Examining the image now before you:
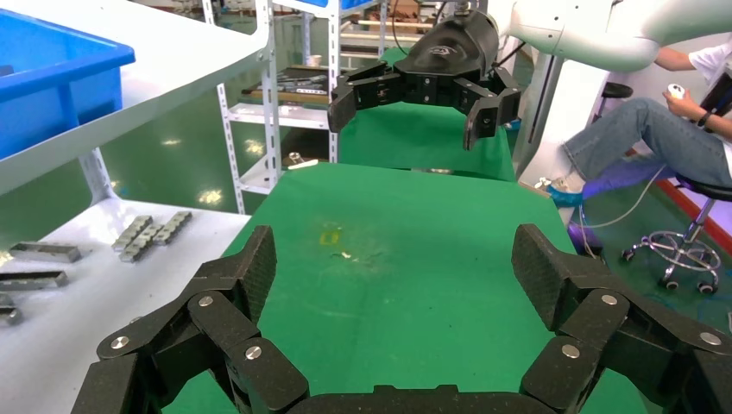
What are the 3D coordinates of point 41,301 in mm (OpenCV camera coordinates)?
(-580, 160, 664)

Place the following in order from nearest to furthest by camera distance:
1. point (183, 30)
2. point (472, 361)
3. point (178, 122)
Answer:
point (472, 361)
point (183, 30)
point (178, 122)

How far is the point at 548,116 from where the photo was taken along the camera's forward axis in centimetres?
192.7

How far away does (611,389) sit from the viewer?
437 millimetres

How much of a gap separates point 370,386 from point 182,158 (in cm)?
259.8

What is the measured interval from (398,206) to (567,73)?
1.562 m

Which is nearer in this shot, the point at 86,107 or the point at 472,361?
the point at 86,107

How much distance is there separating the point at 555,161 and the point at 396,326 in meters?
1.842

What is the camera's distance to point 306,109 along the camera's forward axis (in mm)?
1605

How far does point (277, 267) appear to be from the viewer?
1.932 ft

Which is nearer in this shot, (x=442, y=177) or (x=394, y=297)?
(x=394, y=297)

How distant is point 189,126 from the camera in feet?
10.191

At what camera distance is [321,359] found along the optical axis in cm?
45.4

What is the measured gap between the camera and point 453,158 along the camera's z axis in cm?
138.9

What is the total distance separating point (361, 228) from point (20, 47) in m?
0.513

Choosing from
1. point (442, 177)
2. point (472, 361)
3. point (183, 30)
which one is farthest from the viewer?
point (442, 177)

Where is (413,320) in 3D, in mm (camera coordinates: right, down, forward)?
(63, 149, 515)

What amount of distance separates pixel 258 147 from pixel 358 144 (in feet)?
5.110

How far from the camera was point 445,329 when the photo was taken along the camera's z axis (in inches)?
19.90

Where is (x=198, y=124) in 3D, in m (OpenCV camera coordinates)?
(-1.417, -0.733, 3.140)

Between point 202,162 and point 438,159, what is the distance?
6.004 ft

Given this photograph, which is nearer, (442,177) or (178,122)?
(442,177)

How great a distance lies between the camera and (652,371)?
9.8cm
